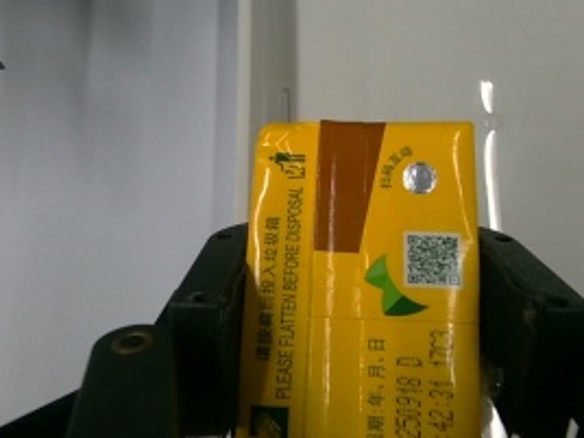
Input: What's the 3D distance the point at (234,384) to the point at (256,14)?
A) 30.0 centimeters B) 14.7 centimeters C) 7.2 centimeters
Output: B
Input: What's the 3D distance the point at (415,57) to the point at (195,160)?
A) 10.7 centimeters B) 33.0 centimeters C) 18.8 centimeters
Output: A
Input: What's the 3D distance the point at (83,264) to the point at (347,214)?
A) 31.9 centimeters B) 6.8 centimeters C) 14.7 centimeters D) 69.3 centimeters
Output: C
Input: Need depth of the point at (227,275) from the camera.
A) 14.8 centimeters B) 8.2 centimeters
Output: B
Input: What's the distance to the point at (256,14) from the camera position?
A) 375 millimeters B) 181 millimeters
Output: B
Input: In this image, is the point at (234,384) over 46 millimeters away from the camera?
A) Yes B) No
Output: A
